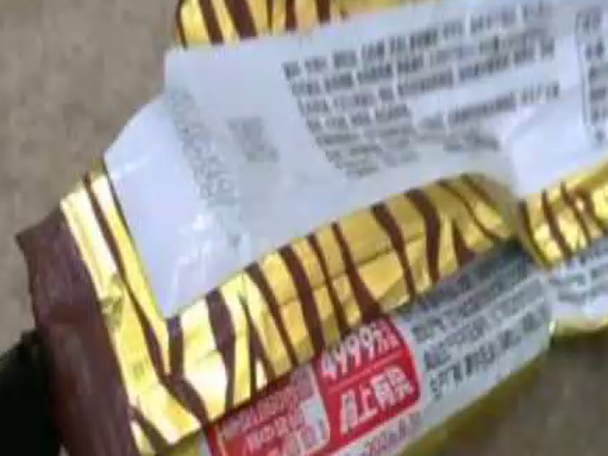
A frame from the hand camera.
Q: Range to point <566, 294>?
A: around 122 mm
Q: Which one is more in the foreground, the snack wrapper at <475, 185> or point <67, 35>?
A: the snack wrapper at <475, 185>
Q: Which is nearer to the camera, would you say: point <28, 20> or point <248, 161>?
A: point <248, 161>
Q: Please tell me the depth of point <510, 395> as seen from the camera.
A: around 121 mm
Q: What's the length of the vector from point <579, 45> to the snack wrapper at <475, 185>?
A: around 32 mm
Q: Estimate depth: point <478, 435>.
A: around 122 mm
Q: Tell me how far into the scene point <579, 45> sits, measured from the camera.
A: around 135 mm
Q: Quick check: how far is point <566, 294> from point <28, 20>?
A: around 137 mm
